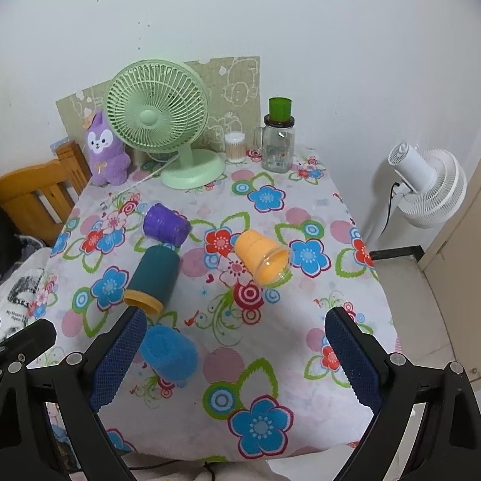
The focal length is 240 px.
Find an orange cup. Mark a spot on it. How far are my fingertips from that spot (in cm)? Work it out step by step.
Where the fingertips would meet: at (237, 309), depth ≈ 12.9 cm
Orange cup: at (263, 257), depth ≈ 34.3 cm
Forward = object depth − fingertip depth = 34.3 − 12.9 = 21.4 cm
Right of the fingertips ≈ 4.0 cm
Down from the fingertips ≈ -1.7 cm
Total distance = √(forward² + right² + down²) = √(21.4² + 4.0² + (-1.7)²) = 21.8 cm
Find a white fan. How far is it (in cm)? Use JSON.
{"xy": [433, 191], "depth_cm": 52.3}
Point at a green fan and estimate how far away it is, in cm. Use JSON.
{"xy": [156, 108], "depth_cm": 36.4}
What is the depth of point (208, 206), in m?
0.52
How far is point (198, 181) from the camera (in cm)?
56.8
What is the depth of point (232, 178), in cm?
58.2
